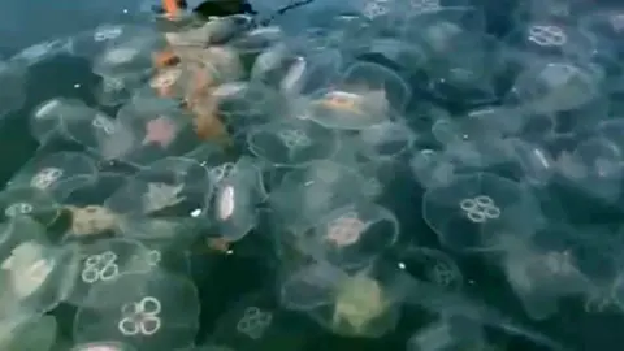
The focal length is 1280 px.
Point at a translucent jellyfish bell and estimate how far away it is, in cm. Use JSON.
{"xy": [480, 211], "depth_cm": 240.9}
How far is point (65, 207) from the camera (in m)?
2.450
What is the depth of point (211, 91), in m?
2.667
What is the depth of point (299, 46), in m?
2.769
